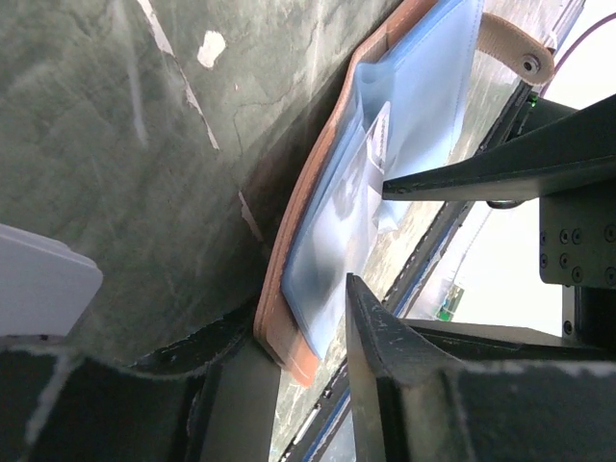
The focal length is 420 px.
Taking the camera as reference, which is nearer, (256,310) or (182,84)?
(182,84)

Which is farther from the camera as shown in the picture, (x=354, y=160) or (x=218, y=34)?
(x=354, y=160)

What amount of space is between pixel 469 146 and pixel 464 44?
0.204 m

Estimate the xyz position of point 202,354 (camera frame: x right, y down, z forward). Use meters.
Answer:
(-0.019, 0.023, 0.077)

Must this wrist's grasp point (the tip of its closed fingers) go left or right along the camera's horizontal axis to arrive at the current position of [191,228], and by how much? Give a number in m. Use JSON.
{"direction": "left", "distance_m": 0.030}

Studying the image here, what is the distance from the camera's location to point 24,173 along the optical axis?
0.064 meters

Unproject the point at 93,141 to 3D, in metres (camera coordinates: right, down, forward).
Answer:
(-0.036, -0.015, 0.071)

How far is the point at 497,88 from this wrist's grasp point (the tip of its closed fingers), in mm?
273

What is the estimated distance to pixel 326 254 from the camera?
131 mm

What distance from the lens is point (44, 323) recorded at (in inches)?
2.56

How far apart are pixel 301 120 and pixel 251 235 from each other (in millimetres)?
36

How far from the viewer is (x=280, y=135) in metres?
0.114

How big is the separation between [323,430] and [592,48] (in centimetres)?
68.0

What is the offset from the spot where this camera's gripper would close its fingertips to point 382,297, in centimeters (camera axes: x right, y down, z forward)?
(5.5, 3.3, 16.9)

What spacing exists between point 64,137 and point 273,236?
7.5 centimetres

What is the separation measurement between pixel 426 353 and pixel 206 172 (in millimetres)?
61

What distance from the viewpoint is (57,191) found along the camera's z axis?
0.228 feet

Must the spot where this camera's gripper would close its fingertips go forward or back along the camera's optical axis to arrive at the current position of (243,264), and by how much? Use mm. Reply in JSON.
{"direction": "back", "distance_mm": 22}

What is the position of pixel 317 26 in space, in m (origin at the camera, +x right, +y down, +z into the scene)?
(0.002, -0.052, 0.106)

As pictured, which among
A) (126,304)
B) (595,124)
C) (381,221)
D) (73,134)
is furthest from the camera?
(381,221)

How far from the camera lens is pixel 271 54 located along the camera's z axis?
0.097 m

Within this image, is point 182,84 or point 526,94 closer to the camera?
point 182,84

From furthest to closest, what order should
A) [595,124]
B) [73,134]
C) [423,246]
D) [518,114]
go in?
[518,114] → [423,246] → [595,124] → [73,134]

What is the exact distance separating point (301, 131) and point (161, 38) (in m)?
0.054

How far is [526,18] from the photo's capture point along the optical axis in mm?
310

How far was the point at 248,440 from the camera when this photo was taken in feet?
0.283

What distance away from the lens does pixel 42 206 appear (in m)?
0.069
